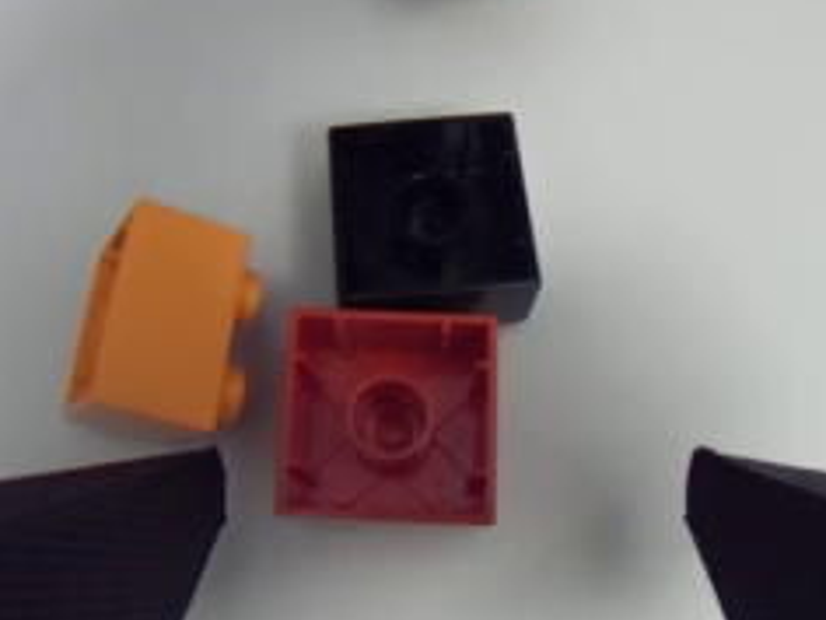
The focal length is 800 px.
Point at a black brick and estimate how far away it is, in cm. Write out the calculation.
Location: (432, 218)
Edge pixels: (334, 227), (530, 215)
Size in the image = √((530 - 334)² + (227 - 215)²) = 196 px
Real size ≈ 3.2 cm
Depth = focal length · real size / size in the image = 800 · 3.2 / 196 = 13.1 cm
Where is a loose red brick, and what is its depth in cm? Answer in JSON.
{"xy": [393, 415], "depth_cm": 11.9}
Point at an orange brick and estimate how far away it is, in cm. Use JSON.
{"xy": [166, 313], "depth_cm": 10.9}
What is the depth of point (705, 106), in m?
0.16
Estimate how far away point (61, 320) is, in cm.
13.9
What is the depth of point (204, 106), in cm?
15.7
